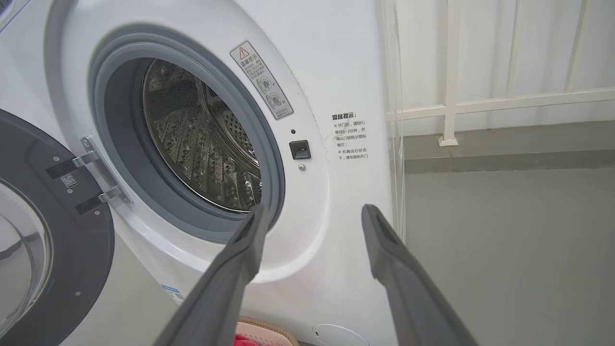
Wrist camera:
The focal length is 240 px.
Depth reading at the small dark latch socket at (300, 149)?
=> 250 mm
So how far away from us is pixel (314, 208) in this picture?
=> 285 mm
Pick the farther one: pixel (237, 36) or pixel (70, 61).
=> pixel (70, 61)
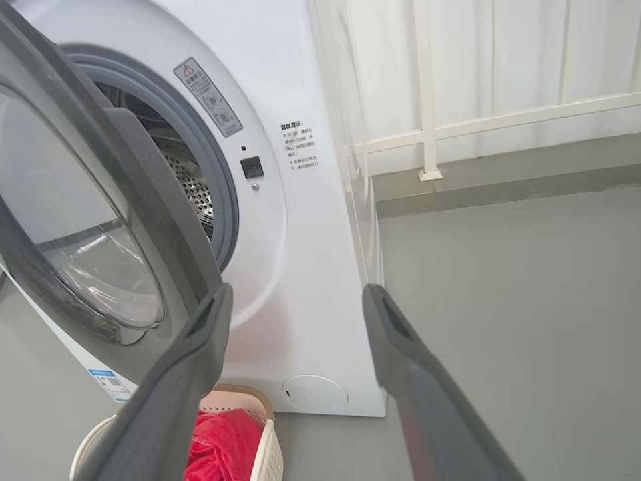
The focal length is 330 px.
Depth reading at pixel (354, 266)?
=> 358 mm
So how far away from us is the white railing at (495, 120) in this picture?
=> 992 mm
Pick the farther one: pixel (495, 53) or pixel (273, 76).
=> pixel (495, 53)
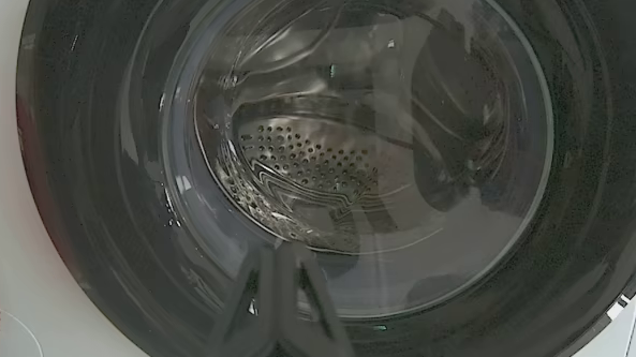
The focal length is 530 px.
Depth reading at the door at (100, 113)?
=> 340 mm
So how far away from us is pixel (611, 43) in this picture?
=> 302 mm
